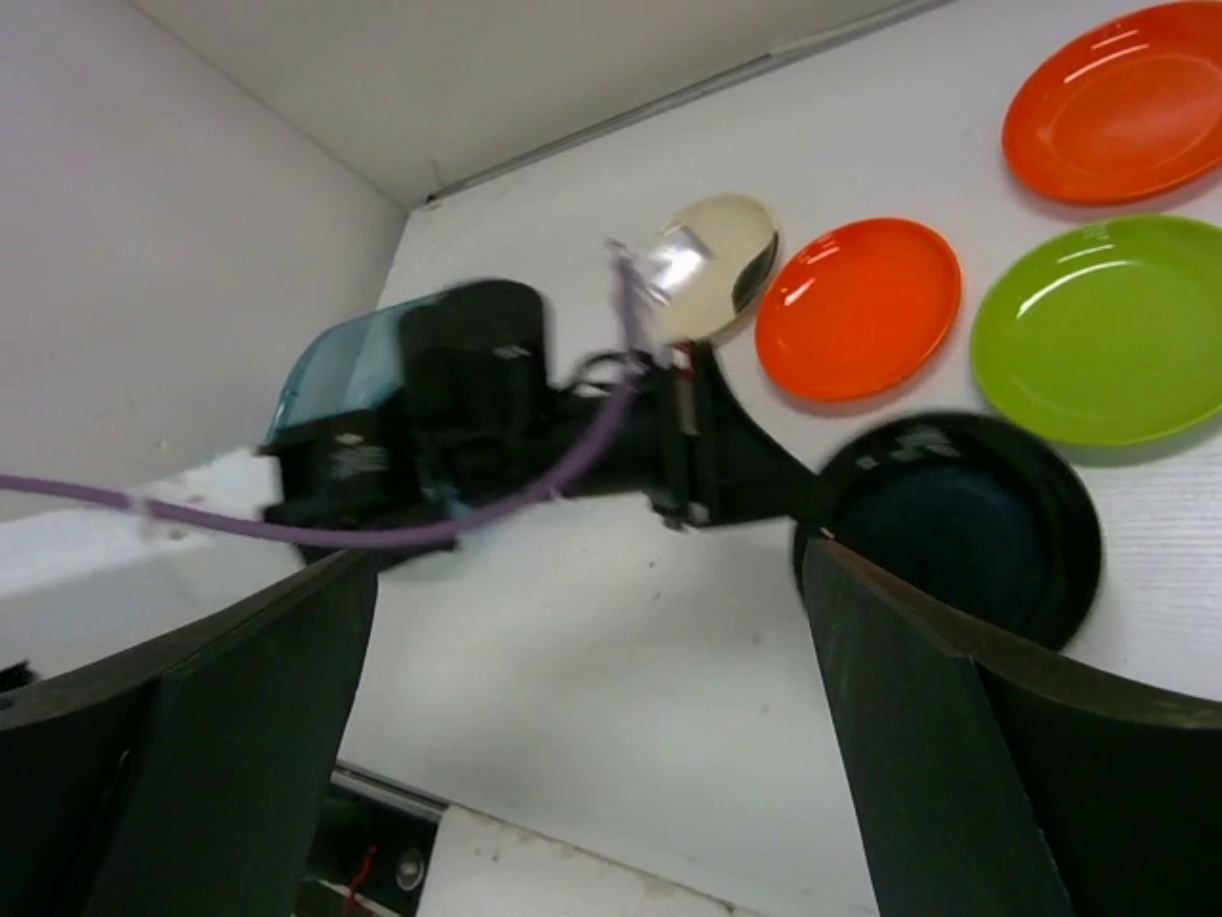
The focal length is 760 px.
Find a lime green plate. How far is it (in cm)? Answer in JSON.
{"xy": [1096, 339], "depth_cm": 44.2}
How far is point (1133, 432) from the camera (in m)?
0.41
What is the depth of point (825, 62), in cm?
67.8
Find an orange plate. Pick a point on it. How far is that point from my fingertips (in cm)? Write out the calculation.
Where the fingertips would meet: at (588, 561), depth: about 14.9 cm
Orange plate: at (863, 304), depth: about 54.8 cm
Ahead = object depth - fingertip depth = 54.8 - 14.9 = 39.9 cm
Right of the fingertips: about 18.7 cm
Down from the fingertips: about -13.5 cm
Distance = sqrt(ahead^2 + right^2 + down^2) = sqrt(39.9^2 + 18.7^2 + (-13.5)^2) = 46.1 cm
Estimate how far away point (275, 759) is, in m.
0.10
